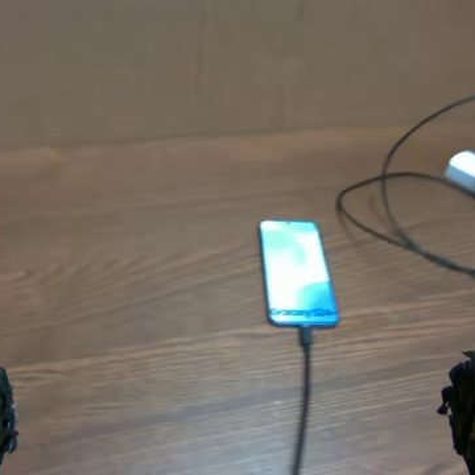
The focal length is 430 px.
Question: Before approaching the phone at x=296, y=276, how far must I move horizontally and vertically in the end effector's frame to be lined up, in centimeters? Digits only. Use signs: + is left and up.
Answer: -8.7, -18.4

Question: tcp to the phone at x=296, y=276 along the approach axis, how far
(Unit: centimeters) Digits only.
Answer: 35.4

